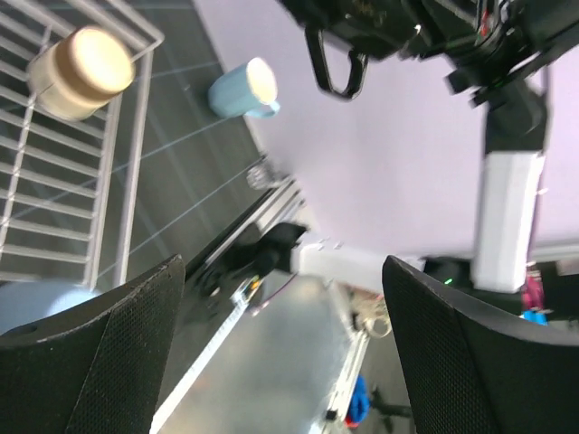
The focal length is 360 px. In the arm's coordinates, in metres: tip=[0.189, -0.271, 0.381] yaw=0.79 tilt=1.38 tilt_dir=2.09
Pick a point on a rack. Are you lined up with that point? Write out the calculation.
Rack: at (55, 160)
Going straight down, the gripper lands at: (30, 304)
Offset right in the picture ~ 0.031 m
Offset up in the picture ~ 0.183 m
Picture right, in the arm's axes = (cos(yaw), sin(yaw)) = (cos(0.79), sin(0.79)) = (0.704, 0.710)
Picture up, in the arm's axes = (-sin(yaw), cos(yaw)) = (-0.710, 0.704)
Move = offset right * picture right + offset up * picture up = 0.031 * (0.704, 0.710) + 0.183 * (-0.710, 0.704) = (-0.108, 0.151) m
Goal = tip + move = (0.189, -0.271) + (-0.108, 0.151) = (0.081, -0.120) m
Length of the move = sqrt((-0.108)**2 + 0.151**2) = 0.186 m
Lined up (within 0.02 m)? 0.186 >= 0.02, so no
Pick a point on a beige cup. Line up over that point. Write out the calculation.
Beige cup: at (83, 71)
Going straight down, the gripper lands at: (30, 304)
Offset right in the picture ~ -0.008 m (measured in the arm's xy plane; from this camera angle, the point appears right of the landing spot)
Offset up in the picture ~ 0.221 m
Picture right, in the arm's axes = (cos(yaw), sin(yaw)) = (cos(0.79), sin(0.79)) = (0.704, 0.710)
Picture up, in the arm's axes = (-sin(yaw), cos(yaw)) = (-0.710, 0.704)
Move = offset right * picture right + offset up * picture up = -0.008 * (0.704, 0.710) + 0.221 * (-0.710, 0.704) = (-0.163, 0.150) m
Goal = tip + move = (0.189, -0.271) + (-0.163, 0.150) = (0.026, -0.121) m
Length of the move = sqrt((-0.163)**2 + 0.150**2) = 0.222 m
Lined up before moving (within 0.02 m)? 0.222 >= 0.02, so no
